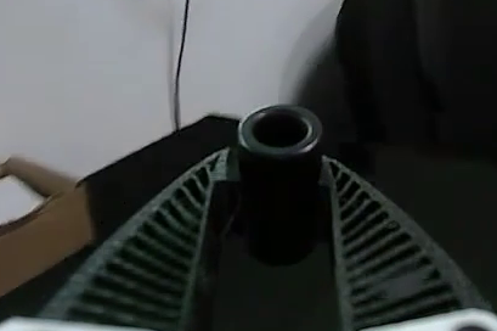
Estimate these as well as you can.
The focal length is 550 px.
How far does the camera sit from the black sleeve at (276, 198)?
~0.121m
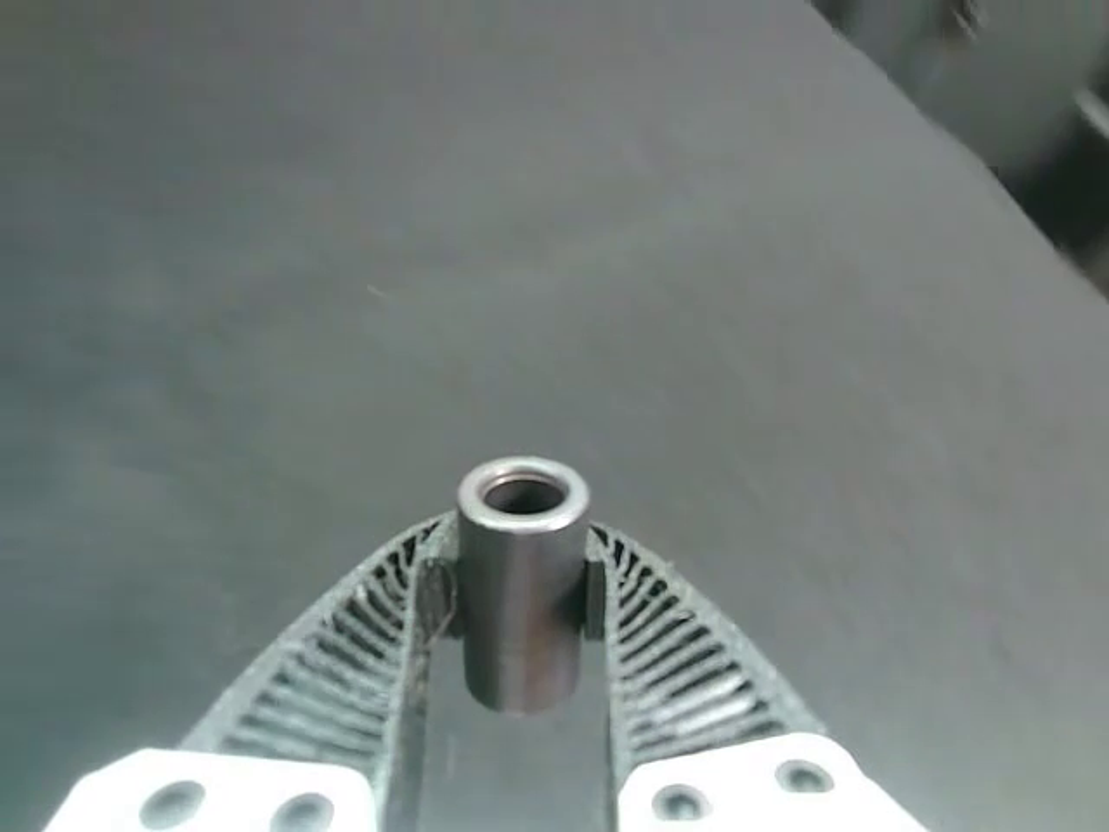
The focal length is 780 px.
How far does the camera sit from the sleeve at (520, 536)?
~0.113m
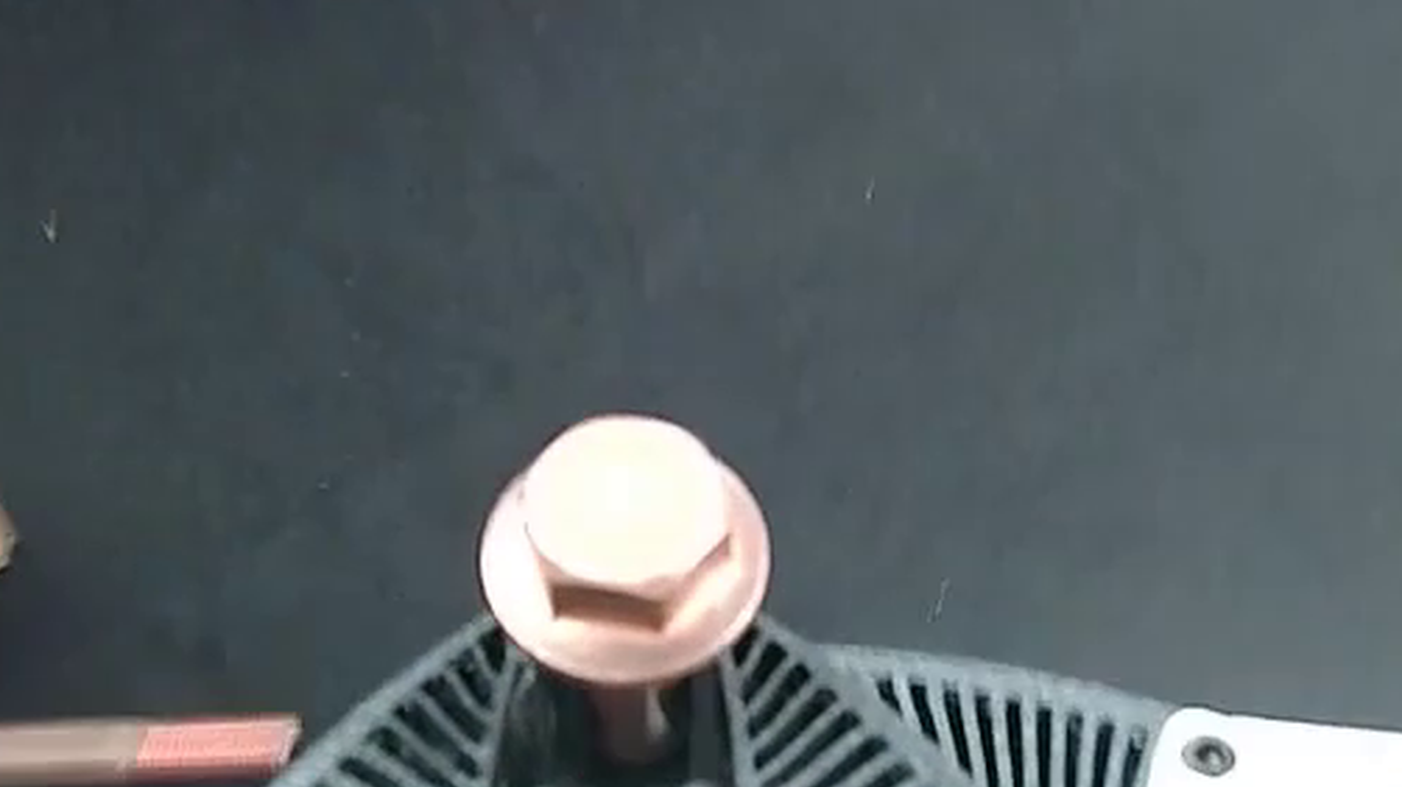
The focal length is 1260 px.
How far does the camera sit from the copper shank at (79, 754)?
~0.255m
